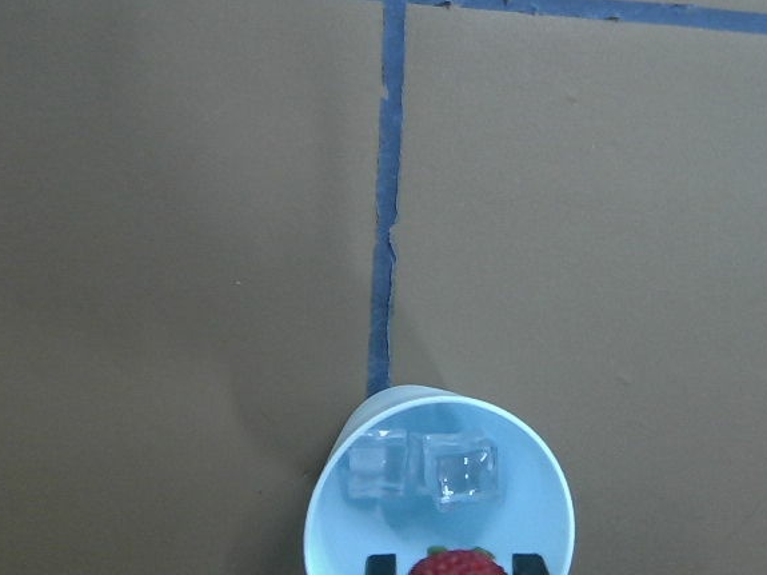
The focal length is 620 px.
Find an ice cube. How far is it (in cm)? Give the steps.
Pixel: (379, 451)
Opposite edges: (348, 464), (406, 464)
Apparent size = 406 - 348 = 58 px
Physical size ≈ 2.2 cm
Depth = focal length × physical size / apparent size = 620 × 2.2 / 58 = 23.5 cm
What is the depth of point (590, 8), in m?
0.275
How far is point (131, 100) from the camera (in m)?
0.249
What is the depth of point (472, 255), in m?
0.264
